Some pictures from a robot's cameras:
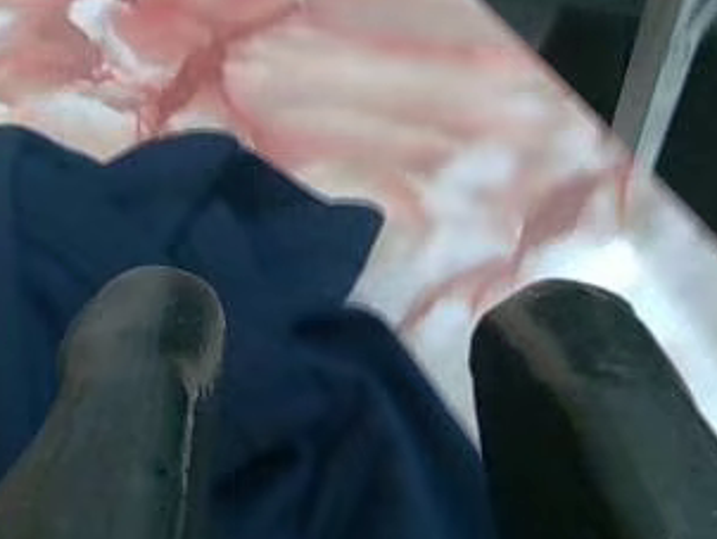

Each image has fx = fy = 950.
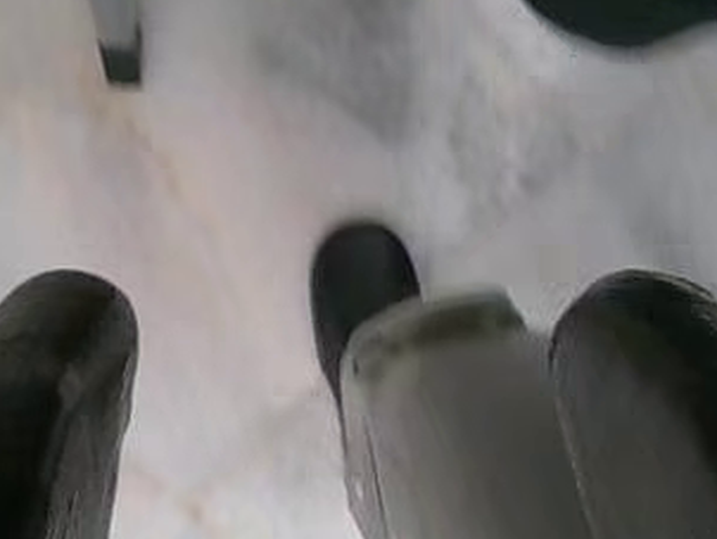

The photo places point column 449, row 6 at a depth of 23.8 inches.
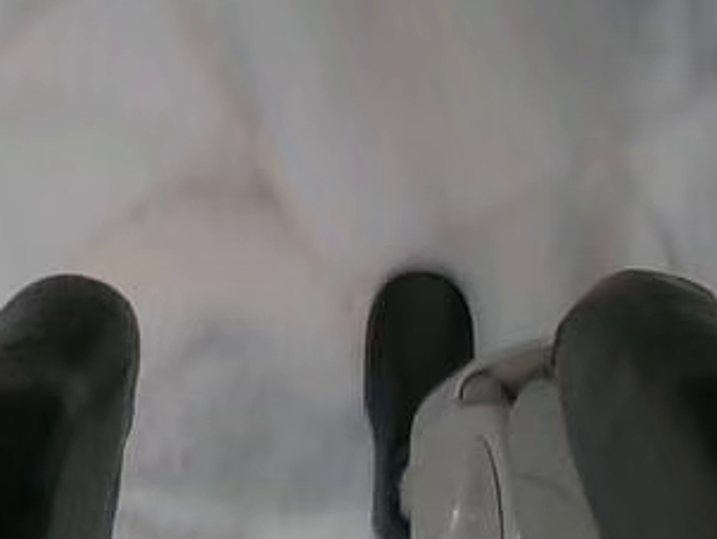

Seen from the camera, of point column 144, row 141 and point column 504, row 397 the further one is point column 144, row 141.
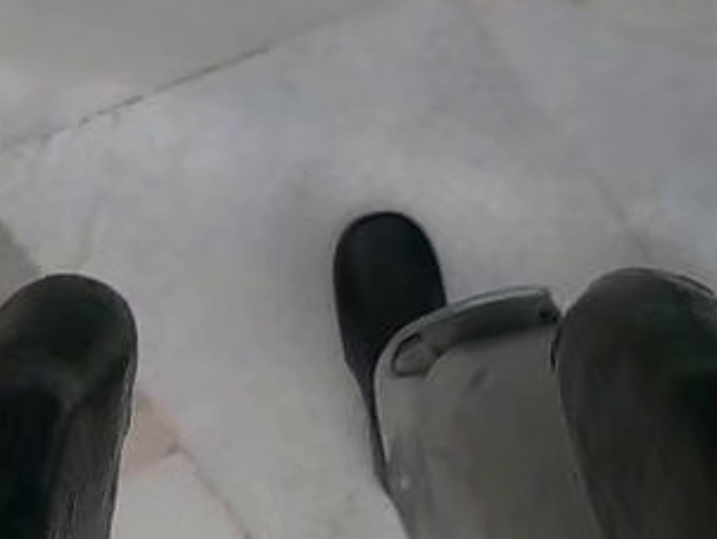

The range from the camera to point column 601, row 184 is 24.7 inches.
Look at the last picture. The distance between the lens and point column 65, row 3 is 23.4 inches.
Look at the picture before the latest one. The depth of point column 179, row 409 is 24.4 inches.
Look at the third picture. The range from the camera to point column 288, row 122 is 24.4 inches.
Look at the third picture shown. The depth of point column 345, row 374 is 24.6 inches.
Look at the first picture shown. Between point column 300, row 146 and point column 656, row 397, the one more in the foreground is point column 656, row 397.
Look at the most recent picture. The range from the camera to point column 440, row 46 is 24.2 inches.
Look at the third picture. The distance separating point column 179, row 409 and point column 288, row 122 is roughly 7.8 inches.
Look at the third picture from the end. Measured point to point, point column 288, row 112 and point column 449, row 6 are 4.7 inches apart.
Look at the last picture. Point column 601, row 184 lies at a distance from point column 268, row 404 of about 10.0 inches.
